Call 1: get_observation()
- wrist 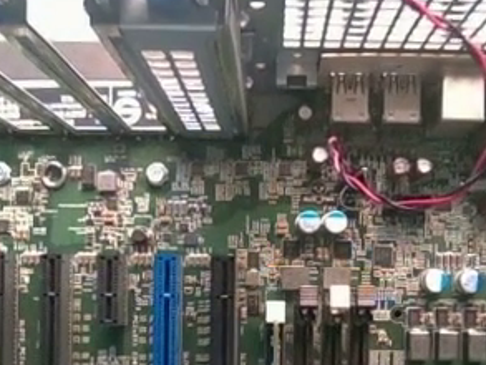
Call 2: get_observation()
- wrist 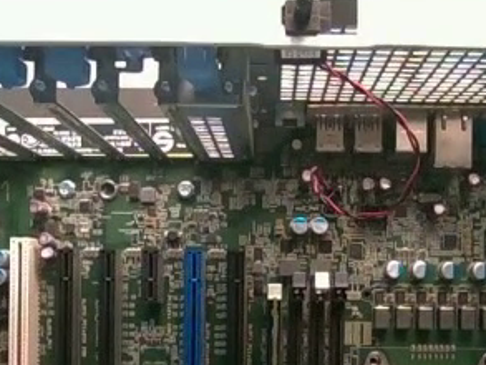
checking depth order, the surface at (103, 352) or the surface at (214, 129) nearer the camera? The surface at (214, 129)
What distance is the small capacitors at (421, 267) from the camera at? 31 cm
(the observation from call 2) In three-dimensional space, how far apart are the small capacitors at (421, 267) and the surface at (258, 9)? 17 cm
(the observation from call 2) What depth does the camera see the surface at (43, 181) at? 33 cm
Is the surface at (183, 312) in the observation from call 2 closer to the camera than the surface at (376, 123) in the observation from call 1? No
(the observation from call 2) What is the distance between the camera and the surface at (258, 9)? 18 cm
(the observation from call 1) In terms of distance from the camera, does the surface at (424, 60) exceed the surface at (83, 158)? No
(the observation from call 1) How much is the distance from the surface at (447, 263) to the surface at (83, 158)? 14 cm
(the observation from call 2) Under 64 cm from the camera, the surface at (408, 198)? Yes
